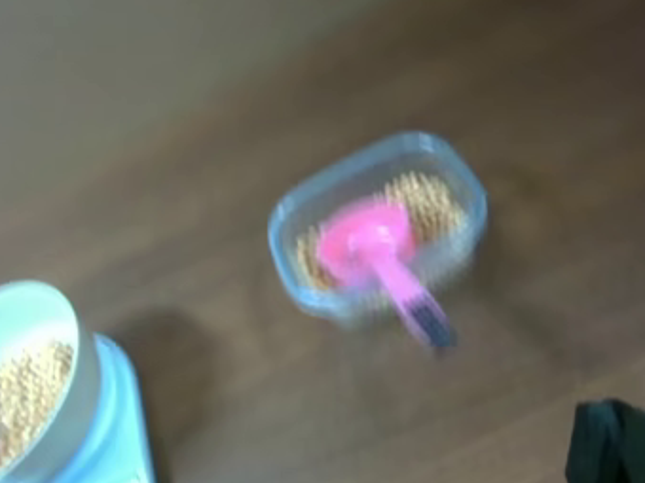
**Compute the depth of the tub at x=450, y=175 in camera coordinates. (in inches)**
18.9 in

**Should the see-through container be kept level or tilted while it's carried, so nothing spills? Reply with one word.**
Level

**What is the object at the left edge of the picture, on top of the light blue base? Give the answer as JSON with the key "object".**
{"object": "bowl"}

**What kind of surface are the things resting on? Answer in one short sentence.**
They are on a brown surface that looks like wood.

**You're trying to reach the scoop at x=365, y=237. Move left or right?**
right

